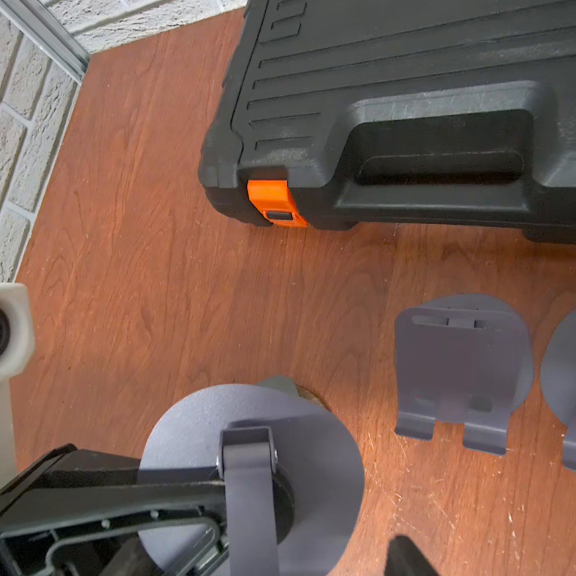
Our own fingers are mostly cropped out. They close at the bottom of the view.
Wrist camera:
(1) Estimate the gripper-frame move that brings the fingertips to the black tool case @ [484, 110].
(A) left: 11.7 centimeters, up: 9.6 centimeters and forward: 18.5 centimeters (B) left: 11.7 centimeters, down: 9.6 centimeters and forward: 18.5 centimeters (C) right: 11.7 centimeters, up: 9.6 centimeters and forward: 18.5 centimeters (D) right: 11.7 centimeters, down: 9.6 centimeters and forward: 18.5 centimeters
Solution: C
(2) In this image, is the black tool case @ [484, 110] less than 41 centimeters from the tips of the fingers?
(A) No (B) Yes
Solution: B
